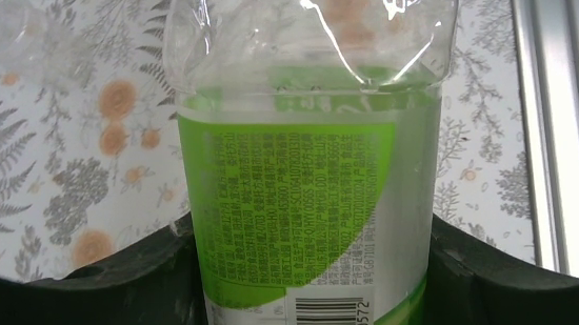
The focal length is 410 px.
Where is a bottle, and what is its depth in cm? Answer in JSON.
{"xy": [21, 38], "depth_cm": 43.6}
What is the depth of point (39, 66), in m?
0.425
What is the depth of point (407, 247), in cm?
7.8
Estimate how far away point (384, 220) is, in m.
0.074
